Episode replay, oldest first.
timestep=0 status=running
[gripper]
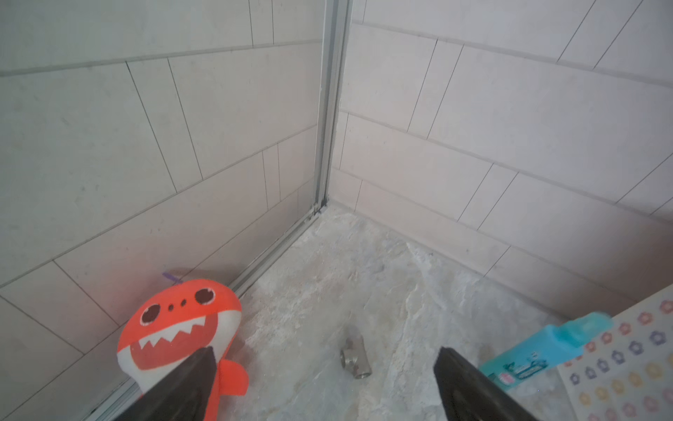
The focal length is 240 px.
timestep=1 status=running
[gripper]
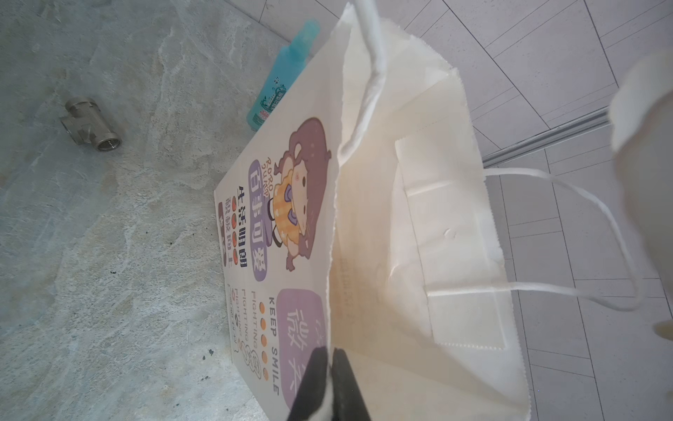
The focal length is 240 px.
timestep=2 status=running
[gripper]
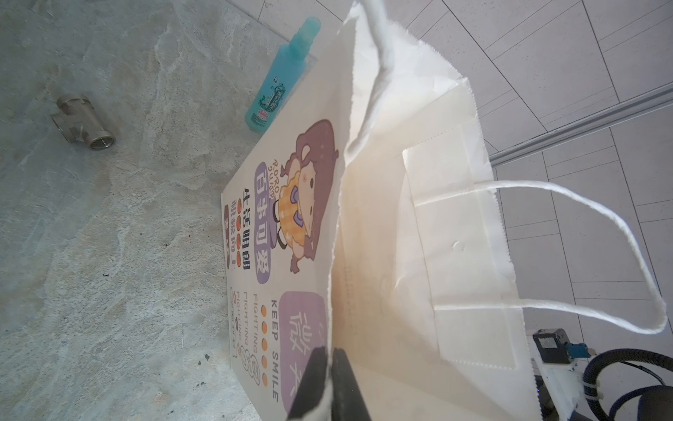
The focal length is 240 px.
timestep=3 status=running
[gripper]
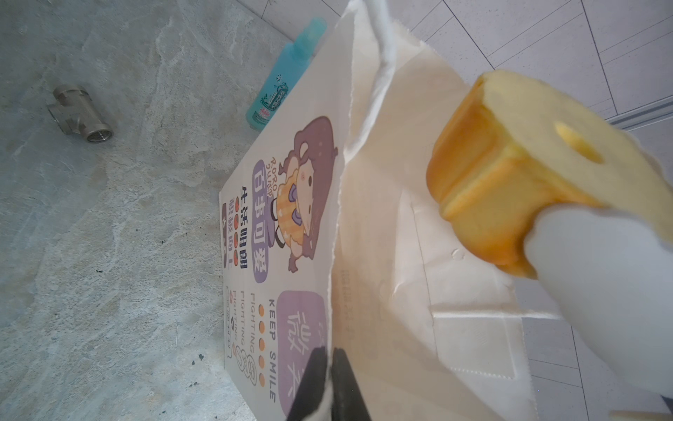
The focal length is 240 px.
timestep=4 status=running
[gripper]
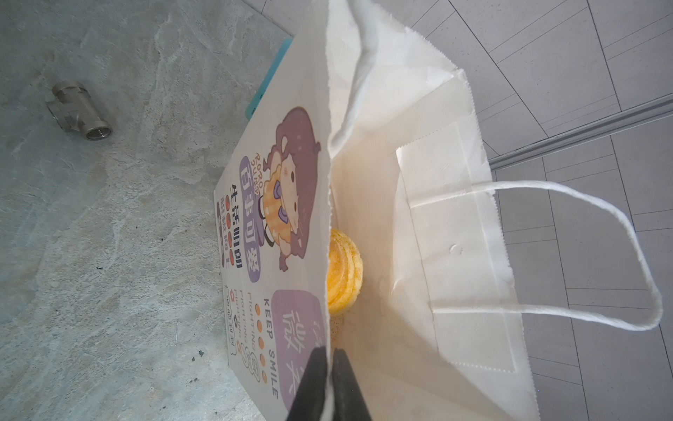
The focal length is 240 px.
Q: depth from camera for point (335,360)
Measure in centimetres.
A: 8.3
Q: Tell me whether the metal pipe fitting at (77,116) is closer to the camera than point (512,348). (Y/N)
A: N
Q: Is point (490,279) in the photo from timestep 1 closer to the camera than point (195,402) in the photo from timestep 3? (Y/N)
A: Y
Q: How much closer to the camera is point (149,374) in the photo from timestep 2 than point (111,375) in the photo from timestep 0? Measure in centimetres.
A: 3.7
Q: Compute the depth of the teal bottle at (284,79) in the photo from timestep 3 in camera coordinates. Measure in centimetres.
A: 28.5
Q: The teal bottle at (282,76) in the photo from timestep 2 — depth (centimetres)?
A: 27.4
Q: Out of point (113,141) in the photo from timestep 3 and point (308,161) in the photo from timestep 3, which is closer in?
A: point (308,161) in the photo from timestep 3
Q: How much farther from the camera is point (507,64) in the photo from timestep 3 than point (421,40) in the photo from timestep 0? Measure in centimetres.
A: 13.4
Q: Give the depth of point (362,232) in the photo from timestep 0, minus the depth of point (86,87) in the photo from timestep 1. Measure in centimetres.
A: 23.9
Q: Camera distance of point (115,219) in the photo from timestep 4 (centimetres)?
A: 24.8
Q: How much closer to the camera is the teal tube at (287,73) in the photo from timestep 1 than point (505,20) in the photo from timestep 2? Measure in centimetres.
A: 16.9
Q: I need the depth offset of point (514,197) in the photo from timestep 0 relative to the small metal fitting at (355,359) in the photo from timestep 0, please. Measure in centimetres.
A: 11.1
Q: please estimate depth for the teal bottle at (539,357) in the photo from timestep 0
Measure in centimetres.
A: 26.1
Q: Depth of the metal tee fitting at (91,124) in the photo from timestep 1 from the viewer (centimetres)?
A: 24.5
